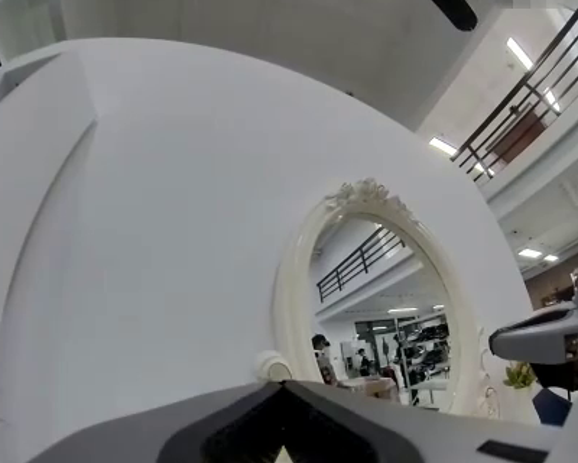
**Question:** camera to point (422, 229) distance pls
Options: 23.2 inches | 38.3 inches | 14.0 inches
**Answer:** 23.2 inches

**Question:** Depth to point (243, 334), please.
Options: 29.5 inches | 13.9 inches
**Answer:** 13.9 inches

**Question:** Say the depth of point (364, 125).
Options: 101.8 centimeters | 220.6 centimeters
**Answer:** 101.8 centimeters

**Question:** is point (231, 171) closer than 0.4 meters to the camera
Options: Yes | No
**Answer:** No

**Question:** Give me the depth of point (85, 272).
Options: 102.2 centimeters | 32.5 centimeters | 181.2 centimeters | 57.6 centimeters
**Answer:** 32.5 centimeters

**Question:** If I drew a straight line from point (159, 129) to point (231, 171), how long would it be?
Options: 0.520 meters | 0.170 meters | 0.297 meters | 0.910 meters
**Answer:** 0.297 meters

